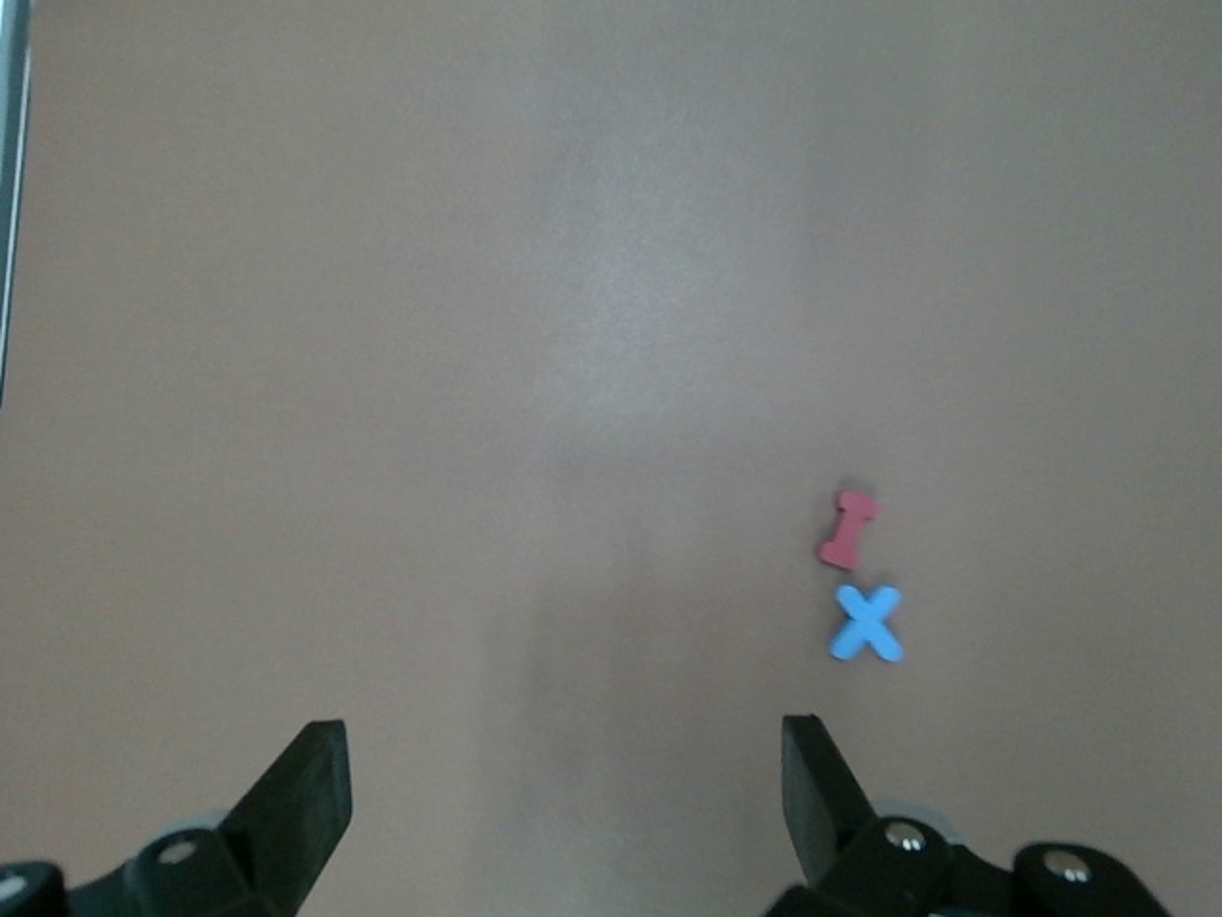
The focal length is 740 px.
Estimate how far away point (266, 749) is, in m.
0.341
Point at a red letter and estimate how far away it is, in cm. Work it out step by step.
Position in the image: (848, 528)
Edges: (832, 565), (860, 492)
Size in the image = √((860 − 832)² + (565 − 492)²) = 78 px
True size ≈ 3.3 cm
Depth = focal length × true size / size in the image = 740 × 3.3 / 78 = 31.3 cm
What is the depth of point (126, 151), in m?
0.342
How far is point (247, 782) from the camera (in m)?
0.342
